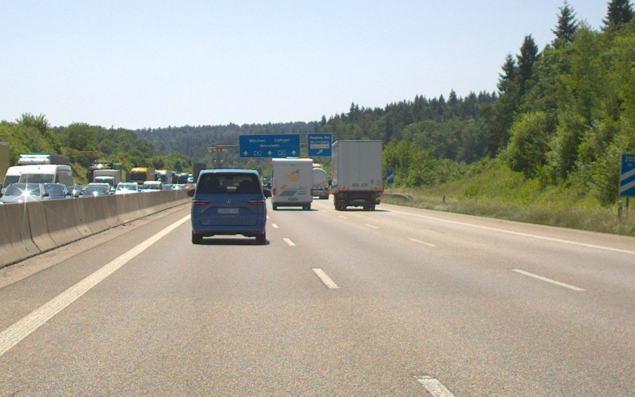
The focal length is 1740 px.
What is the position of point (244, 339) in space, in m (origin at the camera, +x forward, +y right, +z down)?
(16.60, -0.69, 1.33)

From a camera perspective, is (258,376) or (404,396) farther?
(258,376)

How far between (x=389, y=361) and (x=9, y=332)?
174 inches

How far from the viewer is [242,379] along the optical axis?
43.5 ft

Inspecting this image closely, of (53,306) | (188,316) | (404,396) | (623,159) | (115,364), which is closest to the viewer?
(404,396)

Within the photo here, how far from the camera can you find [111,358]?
48.3 feet

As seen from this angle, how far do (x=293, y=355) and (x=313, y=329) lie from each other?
103 inches

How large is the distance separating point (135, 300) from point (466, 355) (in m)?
7.36

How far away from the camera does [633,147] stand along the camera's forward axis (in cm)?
7498

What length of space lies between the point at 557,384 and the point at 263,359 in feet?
9.09

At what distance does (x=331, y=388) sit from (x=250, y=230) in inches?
1182

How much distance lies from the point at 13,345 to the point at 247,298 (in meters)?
6.47

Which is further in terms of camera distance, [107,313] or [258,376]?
[107,313]

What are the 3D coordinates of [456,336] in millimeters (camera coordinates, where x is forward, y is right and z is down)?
(17202, 1363, 1340)

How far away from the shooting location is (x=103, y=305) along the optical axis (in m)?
20.8

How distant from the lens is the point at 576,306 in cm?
2113

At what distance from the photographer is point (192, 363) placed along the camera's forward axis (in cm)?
1441

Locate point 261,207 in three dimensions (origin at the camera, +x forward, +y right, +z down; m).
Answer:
(41.97, -1.34, 0.21)

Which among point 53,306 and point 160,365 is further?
point 53,306

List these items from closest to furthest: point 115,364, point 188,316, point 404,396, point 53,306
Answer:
1. point 404,396
2. point 115,364
3. point 188,316
4. point 53,306

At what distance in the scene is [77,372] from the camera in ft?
45.1

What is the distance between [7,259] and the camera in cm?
2989

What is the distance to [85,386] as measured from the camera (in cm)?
1277
